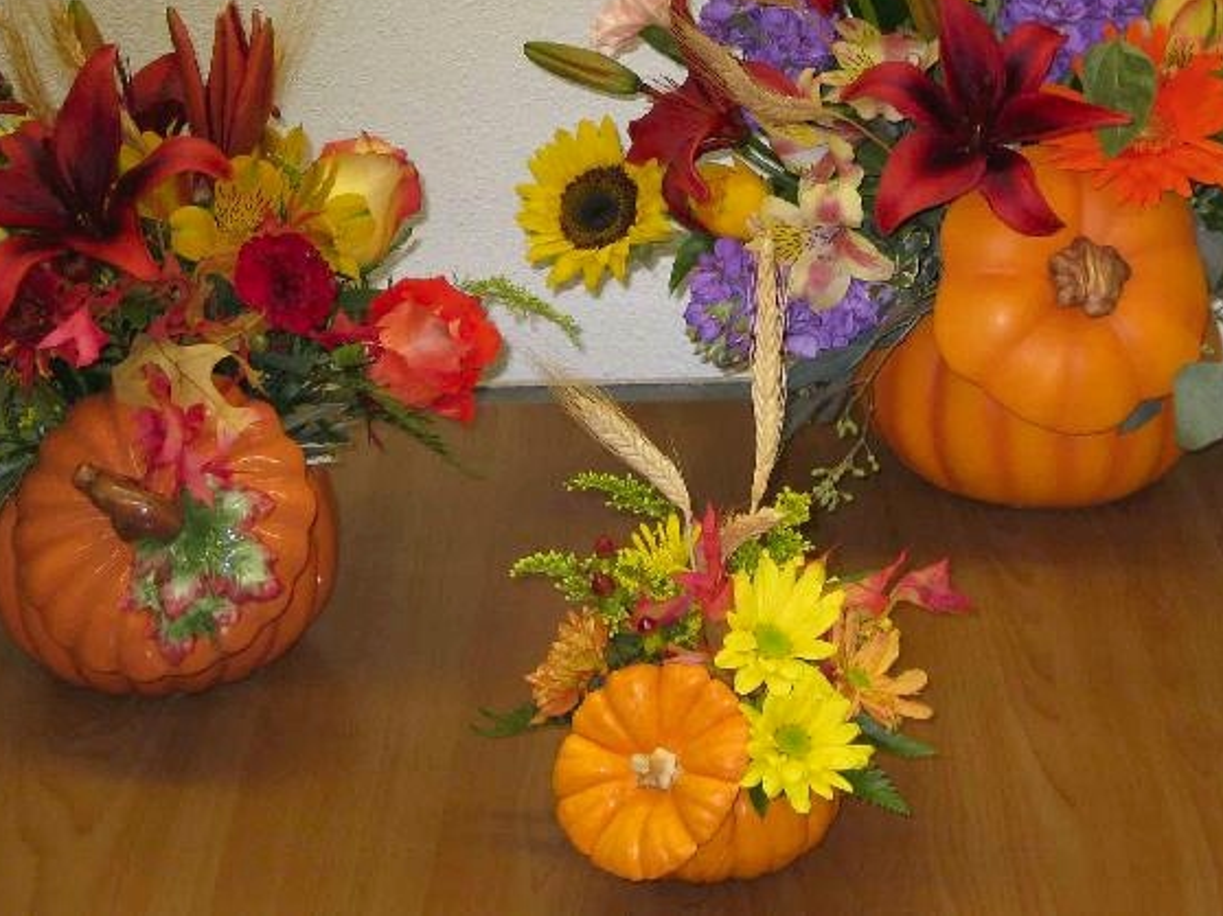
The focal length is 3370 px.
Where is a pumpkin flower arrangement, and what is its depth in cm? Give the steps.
Pixel: (719, 660)
Opposite edges: (719, 879), (763, 239)
Apparent size = √((763 - 719)² + (879 - 239)²) = 642 px
Actual size ≈ 27.3 cm
Distance from the camera = focal length × actual size / apparent size = 3370 × 27.3 / 642 = 143.3 cm
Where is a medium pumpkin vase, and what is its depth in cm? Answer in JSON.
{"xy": [161, 557], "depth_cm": 155.6}
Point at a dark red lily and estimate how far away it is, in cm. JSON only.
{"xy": [71, 176], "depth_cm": 153.7}
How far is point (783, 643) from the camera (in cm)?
142.0
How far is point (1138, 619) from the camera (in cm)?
165.0
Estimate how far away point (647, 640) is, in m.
1.455
